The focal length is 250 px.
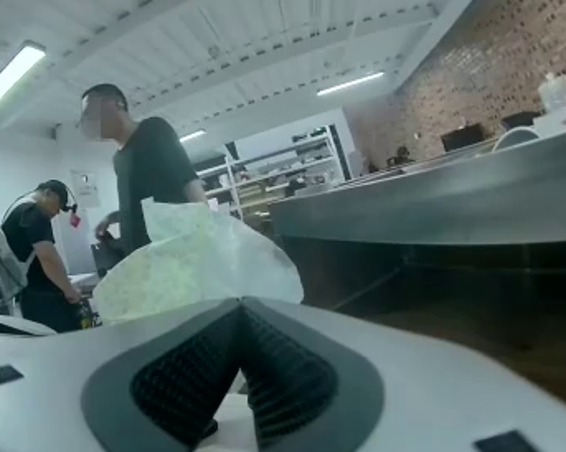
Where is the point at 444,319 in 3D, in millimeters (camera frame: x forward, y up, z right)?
(467, -195, 322)

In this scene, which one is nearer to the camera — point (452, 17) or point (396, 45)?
point (452, 17)

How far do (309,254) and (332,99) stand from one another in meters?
3.605

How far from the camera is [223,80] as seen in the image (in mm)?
2556

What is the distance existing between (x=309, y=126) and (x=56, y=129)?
378.4 cm

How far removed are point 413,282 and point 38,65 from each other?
3007mm

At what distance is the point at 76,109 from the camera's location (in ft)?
7.300

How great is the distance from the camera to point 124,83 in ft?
6.958

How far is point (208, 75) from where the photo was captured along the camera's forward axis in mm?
2540

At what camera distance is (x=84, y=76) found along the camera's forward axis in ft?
5.665

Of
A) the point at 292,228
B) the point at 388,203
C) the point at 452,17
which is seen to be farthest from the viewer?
the point at 452,17

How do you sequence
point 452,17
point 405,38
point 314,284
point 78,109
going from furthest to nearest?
point 405,38, point 78,109, point 452,17, point 314,284

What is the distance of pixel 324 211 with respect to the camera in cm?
40.6

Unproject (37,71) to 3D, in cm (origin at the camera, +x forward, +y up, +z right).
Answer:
(132.9, 132.5, -227.9)

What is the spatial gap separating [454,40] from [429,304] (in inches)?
122.68

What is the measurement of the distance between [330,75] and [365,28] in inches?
45.48

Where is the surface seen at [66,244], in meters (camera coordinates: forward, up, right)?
(2.206, -0.332, -2.375)

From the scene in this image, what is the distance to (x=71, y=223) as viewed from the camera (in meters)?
2.251

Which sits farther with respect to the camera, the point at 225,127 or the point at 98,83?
the point at 225,127

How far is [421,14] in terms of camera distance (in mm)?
2151

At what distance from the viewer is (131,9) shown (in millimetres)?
1211

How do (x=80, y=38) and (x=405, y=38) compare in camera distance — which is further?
(x=405, y=38)

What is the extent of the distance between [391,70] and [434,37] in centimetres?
112.5
